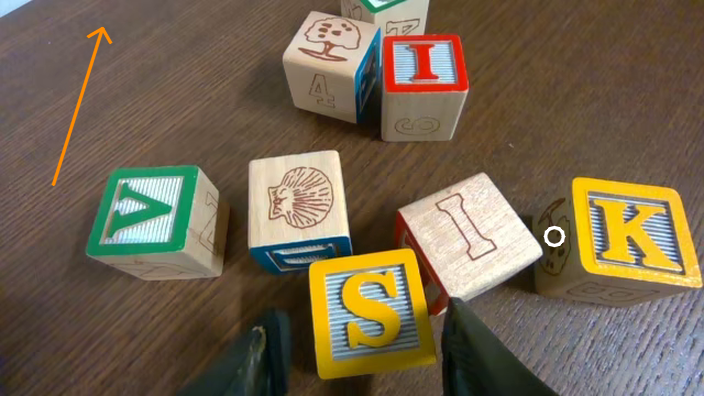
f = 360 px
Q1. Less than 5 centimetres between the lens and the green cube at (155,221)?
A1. No

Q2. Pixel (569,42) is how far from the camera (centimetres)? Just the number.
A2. 17.6

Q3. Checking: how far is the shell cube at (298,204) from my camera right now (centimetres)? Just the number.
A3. 10.8

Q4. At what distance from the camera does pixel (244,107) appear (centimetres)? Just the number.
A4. 16.7

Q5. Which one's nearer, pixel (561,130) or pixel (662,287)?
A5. pixel (662,287)

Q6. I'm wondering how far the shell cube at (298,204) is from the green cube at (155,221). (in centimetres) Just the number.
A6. 4.4

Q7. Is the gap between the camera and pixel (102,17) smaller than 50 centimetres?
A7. Yes

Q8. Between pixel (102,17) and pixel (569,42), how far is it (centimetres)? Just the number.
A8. 25.4

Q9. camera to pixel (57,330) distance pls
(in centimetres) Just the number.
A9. 12.5

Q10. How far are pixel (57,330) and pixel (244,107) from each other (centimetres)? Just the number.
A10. 11.3

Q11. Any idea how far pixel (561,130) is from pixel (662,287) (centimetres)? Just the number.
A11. 7.8

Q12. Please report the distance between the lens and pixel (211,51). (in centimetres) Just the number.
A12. 18.6

